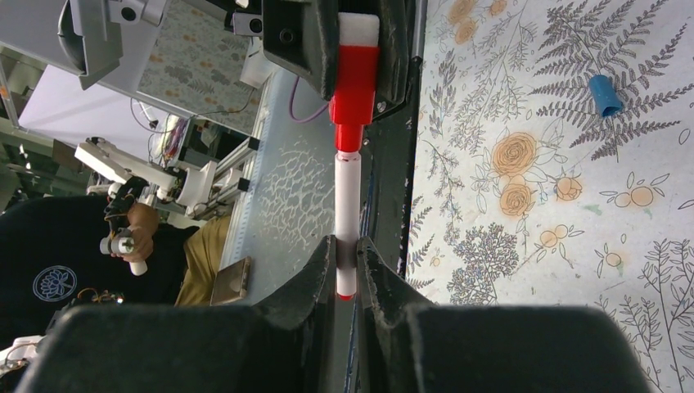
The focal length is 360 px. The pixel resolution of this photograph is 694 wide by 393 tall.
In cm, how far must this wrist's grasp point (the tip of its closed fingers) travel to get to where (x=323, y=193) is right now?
38.3

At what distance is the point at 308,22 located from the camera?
0.372 ft

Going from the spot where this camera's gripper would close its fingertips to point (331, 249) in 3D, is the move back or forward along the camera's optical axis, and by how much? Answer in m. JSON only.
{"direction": "back", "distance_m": 0.022}

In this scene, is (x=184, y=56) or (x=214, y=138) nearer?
(x=184, y=56)

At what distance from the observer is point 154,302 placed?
105.8 cm

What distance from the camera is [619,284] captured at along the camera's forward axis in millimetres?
214

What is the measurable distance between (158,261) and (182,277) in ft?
0.283

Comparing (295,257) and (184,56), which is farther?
(184,56)

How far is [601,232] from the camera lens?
0.229 m

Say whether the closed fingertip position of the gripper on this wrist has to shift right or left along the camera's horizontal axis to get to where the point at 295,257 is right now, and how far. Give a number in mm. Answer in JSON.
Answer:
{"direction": "left", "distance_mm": 83}

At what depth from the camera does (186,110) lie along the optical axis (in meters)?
2.105

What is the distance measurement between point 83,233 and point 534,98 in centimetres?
117.3

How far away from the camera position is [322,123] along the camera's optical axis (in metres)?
0.608

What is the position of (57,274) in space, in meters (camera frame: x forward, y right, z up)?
(0.944, -0.789, -0.200)

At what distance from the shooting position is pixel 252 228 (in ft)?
2.363

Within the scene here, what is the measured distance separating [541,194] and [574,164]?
3.0 centimetres

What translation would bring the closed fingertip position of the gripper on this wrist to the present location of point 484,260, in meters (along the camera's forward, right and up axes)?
(0.141, 0.112, -0.031)

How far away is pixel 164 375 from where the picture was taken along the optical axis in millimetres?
30

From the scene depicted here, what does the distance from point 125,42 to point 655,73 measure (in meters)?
2.448

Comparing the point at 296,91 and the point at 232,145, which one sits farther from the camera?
the point at 232,145

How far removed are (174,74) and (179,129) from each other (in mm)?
346

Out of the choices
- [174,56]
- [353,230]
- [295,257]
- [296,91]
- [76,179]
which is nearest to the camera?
[353,230]

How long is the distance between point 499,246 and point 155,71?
7.551 feet

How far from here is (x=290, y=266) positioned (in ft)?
1.780

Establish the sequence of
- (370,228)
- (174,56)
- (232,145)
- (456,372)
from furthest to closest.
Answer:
(232,145) > (174,56) > (370,228) > (456,372)

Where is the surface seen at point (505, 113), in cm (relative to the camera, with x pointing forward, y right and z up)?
(31.7, 14.0, 7.8)

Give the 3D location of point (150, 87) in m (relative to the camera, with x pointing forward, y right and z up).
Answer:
(2.019, -1.151, 0.651)
